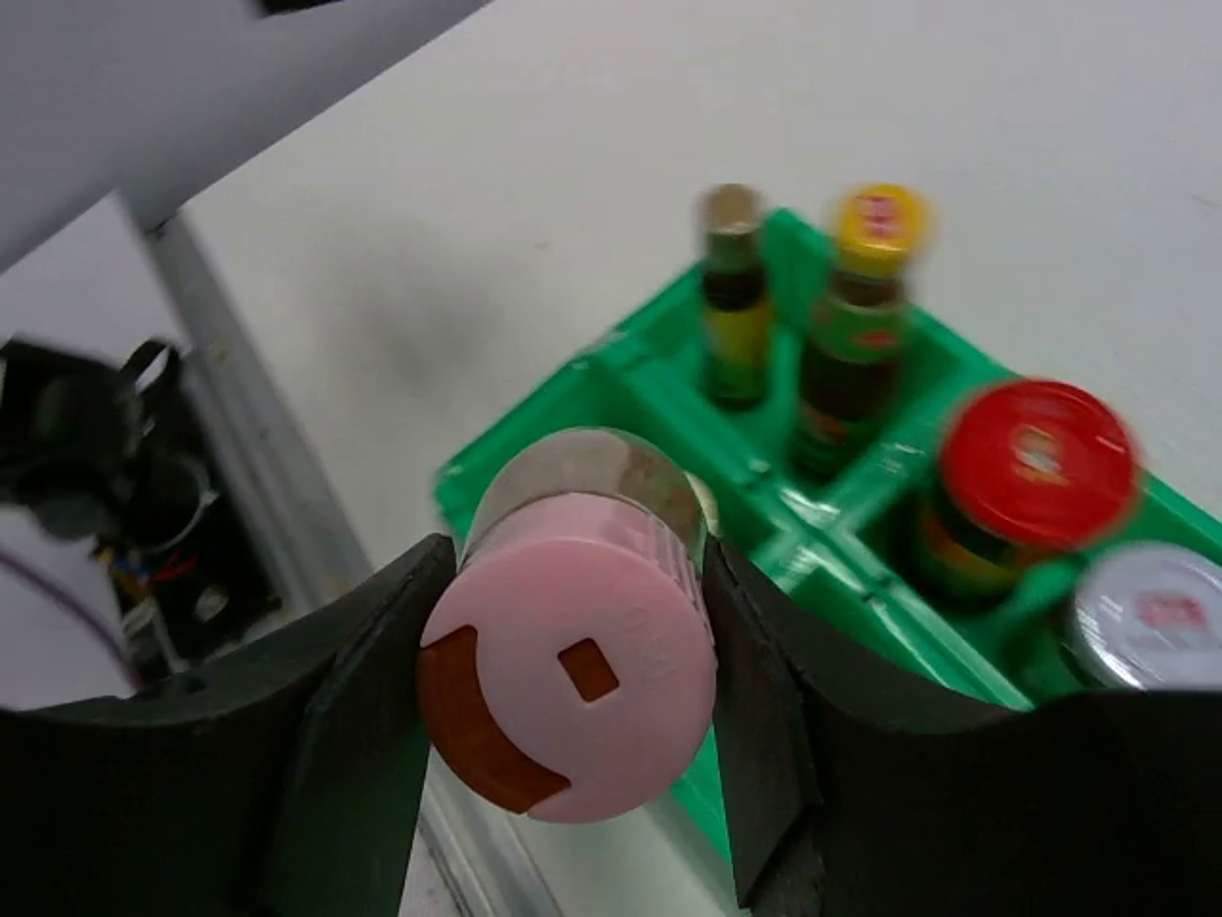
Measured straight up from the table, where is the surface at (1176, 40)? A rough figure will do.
around 0 cm
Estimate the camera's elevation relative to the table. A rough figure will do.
around 40 cm
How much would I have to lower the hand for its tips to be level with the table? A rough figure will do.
around 26 cm
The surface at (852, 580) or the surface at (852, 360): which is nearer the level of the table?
the surface at (852, 580)
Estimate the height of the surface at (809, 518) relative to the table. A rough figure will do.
around 8 cm
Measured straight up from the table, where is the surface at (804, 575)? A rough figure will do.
around 8 cm
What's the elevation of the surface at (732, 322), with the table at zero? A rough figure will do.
around 9 cm
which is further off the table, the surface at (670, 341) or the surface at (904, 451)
the surface at (904, 451)
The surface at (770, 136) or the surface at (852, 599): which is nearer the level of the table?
the surface at (770, 136)
